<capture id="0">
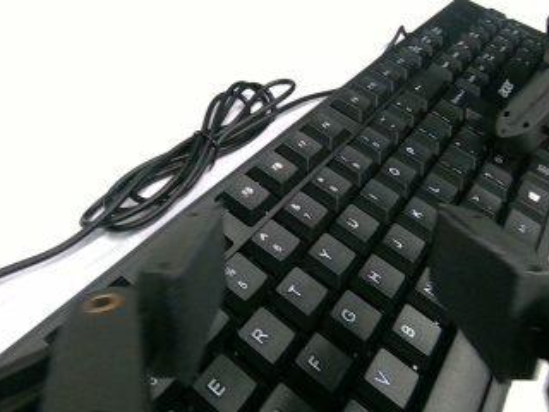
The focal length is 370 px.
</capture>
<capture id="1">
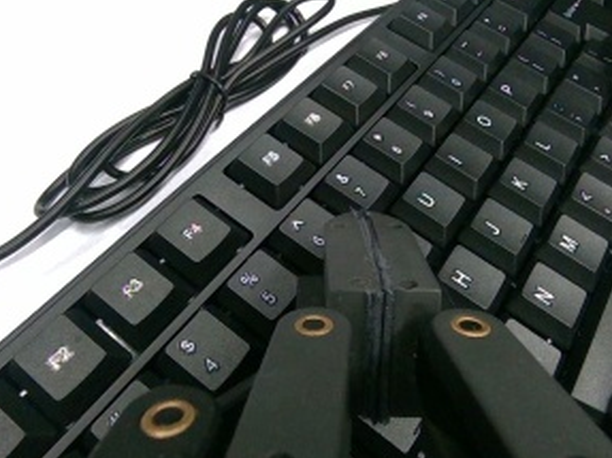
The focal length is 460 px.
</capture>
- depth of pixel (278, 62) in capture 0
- 24.6 cm
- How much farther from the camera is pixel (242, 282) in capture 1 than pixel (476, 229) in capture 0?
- 2.7 cm
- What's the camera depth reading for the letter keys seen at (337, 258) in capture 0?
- 13.6 cm
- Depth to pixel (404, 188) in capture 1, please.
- 13.3 cm
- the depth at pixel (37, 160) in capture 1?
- 14.6 cm
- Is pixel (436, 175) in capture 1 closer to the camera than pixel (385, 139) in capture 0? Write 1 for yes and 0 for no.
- 1
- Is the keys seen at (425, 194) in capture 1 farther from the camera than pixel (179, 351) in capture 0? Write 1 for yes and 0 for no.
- 1
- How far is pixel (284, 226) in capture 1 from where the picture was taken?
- 11.6 cm
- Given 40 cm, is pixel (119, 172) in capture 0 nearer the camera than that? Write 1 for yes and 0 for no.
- 1
